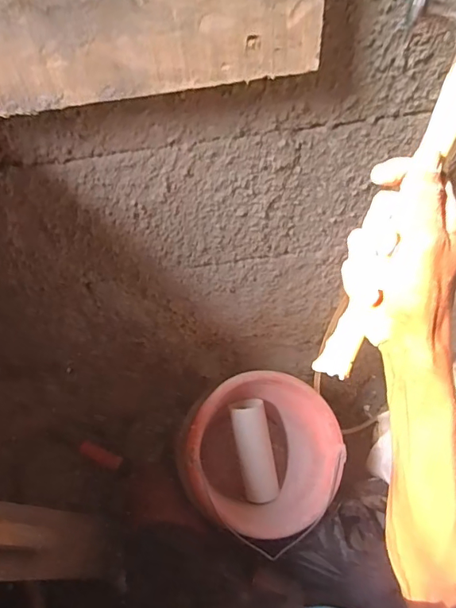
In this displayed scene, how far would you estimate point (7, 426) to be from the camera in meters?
0.884

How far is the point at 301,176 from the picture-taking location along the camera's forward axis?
572 millimetres

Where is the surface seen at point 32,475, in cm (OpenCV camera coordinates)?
(-40.0, 35.3, 89.5)

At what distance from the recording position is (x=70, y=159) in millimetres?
501

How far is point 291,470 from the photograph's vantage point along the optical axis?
31.57 inches

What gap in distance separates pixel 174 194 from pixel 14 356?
52.0 cm

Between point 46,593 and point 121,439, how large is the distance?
321 millimetres

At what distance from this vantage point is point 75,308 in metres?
0.708

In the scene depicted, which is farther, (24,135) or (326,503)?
(326,503)

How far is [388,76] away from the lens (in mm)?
484

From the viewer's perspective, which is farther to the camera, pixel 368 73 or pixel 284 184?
pixel 284 184

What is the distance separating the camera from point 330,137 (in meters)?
0.534

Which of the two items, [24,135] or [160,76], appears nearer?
[160,76]

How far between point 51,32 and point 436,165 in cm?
29.2

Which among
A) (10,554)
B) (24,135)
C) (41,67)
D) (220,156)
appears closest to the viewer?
(41,67)

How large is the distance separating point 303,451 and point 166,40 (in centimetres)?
62.1

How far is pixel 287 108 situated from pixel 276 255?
0.744ft

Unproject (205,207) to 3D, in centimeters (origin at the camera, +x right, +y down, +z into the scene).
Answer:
(-2.9, -10.9, 58.4)

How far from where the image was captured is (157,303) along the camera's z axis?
2.428ft

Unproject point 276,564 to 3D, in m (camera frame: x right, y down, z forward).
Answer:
(0.087, 0.472, 0.780)

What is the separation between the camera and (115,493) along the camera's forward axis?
2.757ft

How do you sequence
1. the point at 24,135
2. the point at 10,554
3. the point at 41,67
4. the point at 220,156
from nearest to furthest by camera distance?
the point at 41,67 < the point at 24,135 < the point at 220,156 < the point at 10,554

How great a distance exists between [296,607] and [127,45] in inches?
24.39
